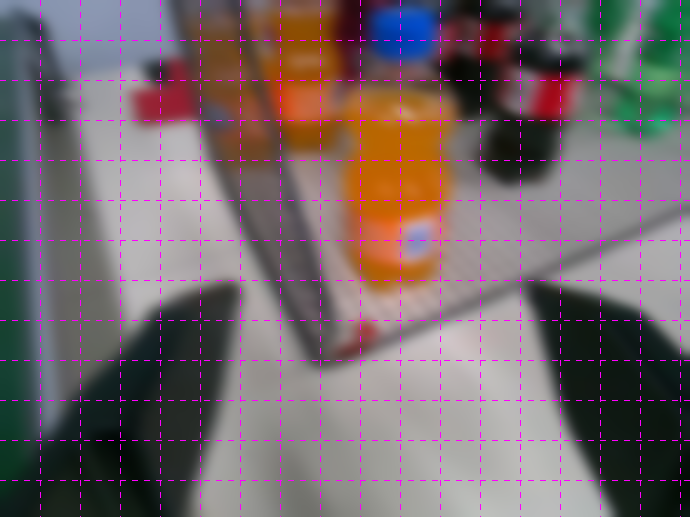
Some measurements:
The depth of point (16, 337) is 0.177 m.
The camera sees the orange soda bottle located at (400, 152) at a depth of 0.218 m.
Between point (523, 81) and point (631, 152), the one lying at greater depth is point (631, 152).
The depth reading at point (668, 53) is 0.367 m.
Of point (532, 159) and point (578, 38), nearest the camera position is point (578, 38).
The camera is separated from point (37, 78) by 0.412 m.
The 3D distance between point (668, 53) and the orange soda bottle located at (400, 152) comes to 0.320 m.
